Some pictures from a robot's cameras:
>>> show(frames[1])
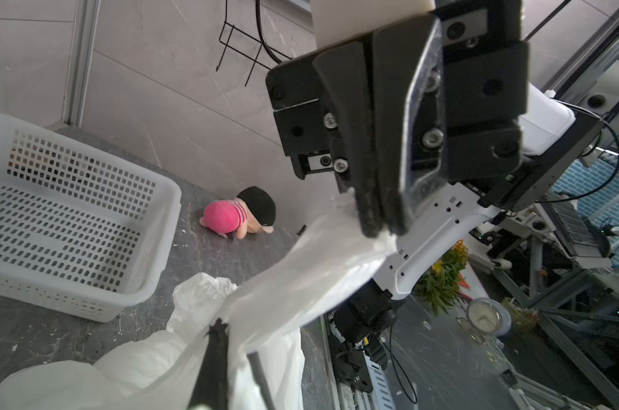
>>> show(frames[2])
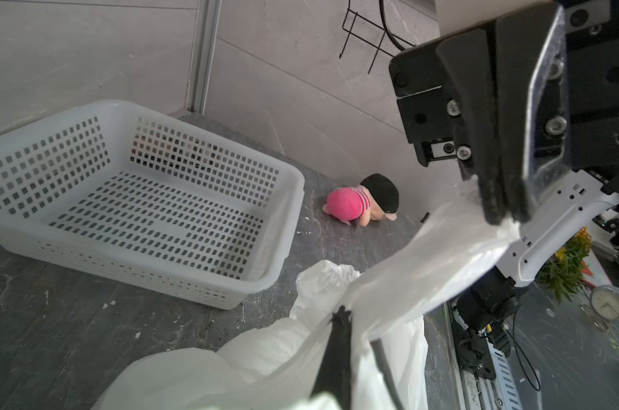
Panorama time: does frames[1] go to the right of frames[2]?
Yes.
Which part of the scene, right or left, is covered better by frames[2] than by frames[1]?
Left.
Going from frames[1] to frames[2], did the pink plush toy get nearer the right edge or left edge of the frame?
Right edge.
